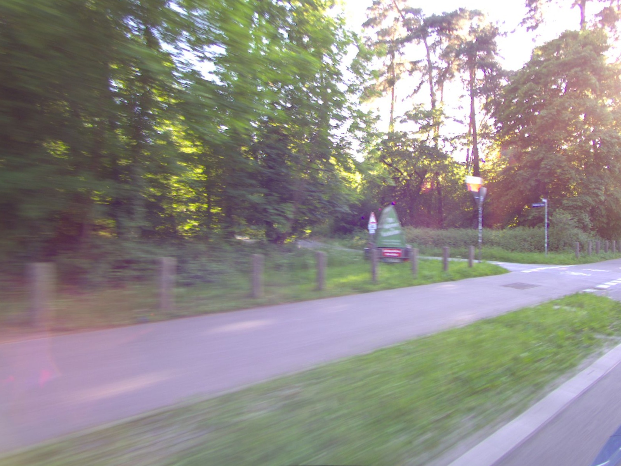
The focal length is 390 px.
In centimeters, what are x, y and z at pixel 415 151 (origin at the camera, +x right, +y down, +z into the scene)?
(908, -675, 3270)

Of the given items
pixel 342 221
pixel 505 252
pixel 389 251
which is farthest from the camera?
pixel 342 221

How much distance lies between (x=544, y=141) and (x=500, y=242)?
988cm

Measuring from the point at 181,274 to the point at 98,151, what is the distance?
15.7ft

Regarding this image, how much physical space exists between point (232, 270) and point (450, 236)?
57.0 ft

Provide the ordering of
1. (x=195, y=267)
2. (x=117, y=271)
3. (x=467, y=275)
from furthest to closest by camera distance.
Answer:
(x=467, y=275)
(x=195, y=267)
(x=117, y=271)

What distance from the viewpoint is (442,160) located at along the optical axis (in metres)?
32.9

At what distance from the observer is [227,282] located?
816cm

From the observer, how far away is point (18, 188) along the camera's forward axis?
6.45m

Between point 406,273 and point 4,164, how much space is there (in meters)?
9.11

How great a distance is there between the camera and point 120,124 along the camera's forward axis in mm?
7249

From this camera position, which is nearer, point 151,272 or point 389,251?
point 151,272

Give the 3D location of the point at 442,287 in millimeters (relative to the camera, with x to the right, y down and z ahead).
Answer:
(3190, 1271, 9187)

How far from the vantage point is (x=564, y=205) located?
24.1 meters

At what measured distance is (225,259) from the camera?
9303 mm

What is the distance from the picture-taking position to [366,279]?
9245 millimetres

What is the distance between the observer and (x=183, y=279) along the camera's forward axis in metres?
7.61

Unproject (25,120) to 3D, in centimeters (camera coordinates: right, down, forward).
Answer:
(-514, -195, 715)

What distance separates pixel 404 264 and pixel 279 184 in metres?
8.97

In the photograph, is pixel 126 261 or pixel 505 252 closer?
pixel 126 261

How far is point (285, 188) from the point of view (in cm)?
1853

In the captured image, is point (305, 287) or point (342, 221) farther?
point (342, 221)

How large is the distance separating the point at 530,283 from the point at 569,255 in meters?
10.2
